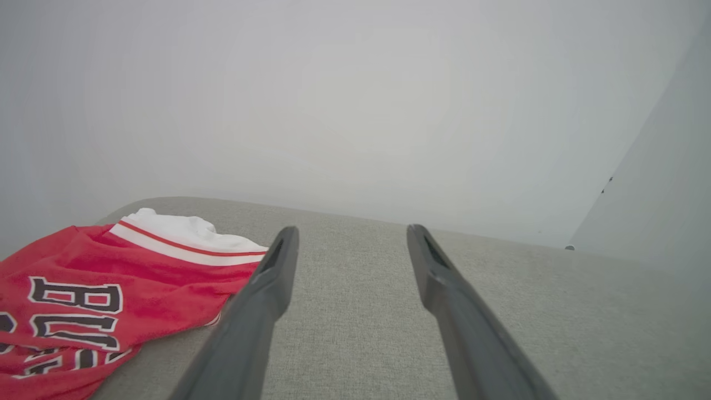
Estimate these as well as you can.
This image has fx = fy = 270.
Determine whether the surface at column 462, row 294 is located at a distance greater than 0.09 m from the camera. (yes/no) no
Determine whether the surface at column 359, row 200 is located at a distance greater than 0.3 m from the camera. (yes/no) yes
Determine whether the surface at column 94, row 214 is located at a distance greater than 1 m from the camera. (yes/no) no
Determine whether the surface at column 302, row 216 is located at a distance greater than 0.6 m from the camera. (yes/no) no
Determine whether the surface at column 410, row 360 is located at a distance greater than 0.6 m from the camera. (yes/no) no
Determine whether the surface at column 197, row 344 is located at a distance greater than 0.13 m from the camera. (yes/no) yes
